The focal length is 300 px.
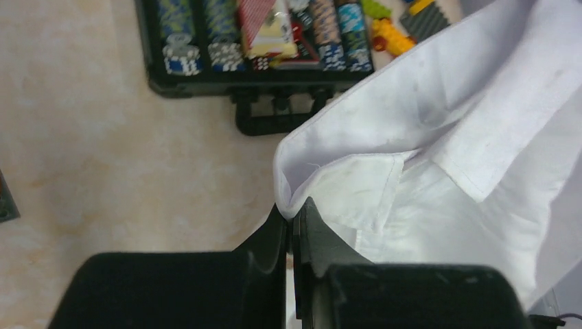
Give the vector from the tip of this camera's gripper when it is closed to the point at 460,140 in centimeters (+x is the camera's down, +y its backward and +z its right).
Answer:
(-3.3, -2.0, 9.5)

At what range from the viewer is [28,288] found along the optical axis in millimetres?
288

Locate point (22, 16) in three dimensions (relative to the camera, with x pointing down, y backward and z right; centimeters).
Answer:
(-15.6, -31.1, -28.9)

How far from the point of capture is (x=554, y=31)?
0.156 m

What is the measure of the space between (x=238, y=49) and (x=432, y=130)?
0.880 feet

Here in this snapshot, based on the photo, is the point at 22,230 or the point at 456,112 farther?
the point at 22,230

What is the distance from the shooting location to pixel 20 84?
303 mm

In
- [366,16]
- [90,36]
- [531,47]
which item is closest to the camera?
[531,47]

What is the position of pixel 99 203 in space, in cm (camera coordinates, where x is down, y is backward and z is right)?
(4.3, -32.3, -21.6)

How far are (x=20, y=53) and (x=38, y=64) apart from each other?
0.017 meters

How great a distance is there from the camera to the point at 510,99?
16.3 centimetres

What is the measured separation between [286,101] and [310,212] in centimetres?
32.1

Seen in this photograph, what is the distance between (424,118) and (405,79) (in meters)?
0.026

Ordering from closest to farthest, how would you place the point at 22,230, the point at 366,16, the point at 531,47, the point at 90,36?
the point at 531,47 → the point at 22,230 → the point at 90,36 → the point at 366,16

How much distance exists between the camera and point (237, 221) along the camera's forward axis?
39.3cm

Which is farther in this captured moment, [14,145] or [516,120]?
[14,145]

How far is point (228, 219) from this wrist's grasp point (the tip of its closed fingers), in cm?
26.1

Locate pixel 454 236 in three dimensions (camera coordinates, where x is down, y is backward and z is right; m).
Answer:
(0.050, -0.204, 0.110)

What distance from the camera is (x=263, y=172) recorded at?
0.421 metres

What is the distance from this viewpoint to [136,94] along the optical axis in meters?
0.354

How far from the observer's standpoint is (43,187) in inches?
11.89

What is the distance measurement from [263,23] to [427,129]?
0.899 ft

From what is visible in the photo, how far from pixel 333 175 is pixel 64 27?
1.207 feet

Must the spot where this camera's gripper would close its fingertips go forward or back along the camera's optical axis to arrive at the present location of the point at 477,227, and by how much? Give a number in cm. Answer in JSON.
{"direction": "forward", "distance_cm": 5.3}

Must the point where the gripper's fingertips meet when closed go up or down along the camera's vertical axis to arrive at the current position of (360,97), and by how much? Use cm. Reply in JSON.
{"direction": "up", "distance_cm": 5.3}

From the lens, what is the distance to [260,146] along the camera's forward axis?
42.2cm

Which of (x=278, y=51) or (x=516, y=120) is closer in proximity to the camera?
(x=516, y=120)
